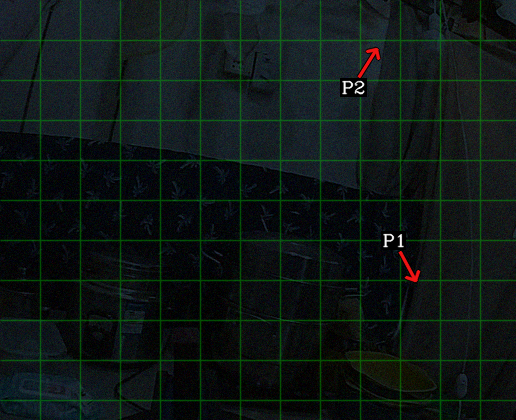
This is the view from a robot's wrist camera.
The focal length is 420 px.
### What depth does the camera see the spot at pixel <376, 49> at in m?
About 1.42 metres.

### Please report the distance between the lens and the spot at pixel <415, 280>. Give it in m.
About 1.24 metres.

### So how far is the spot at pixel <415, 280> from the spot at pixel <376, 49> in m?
About 0.81 metres.

